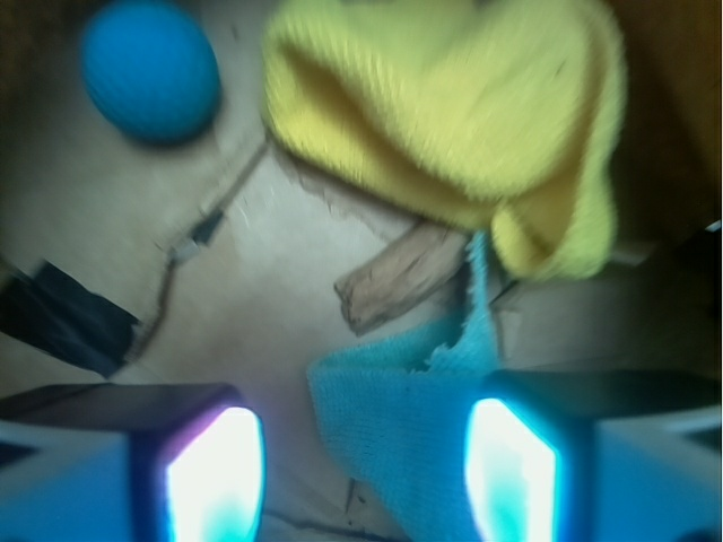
How far away from the viewer does point column 505, row 66 sit?
Options: 0.128 m | 0.042 m | 0.061 m | 0.088 m
0.088 m
What's the camera depth reading for point column 192, row 169?
Options: 0.134 m | 0.394 m | 0.078 m | 0.230 m
0.134 m
How far does the camera sit from point column 585, row 192?
Options: 0.156 m | 0.290 m | 0.083 m
0.083 m
Report the depth value at point column 302, row 128.
Options: 0.068 m | 0.194 m | 0.326 m | 0.115 m
0.115 m
how far behind point column 522, row 134, depth-wise, is point column 180, row 324?
Options: 0.030 m | 0.012 m | 0.019 m | 0.047 m
0.047 m
How far into the scene is point column 426, row 342, counting from the camera?
Options: 0.064 m | 0.138 m | 0.044 m | 0.094 m
0.138 m
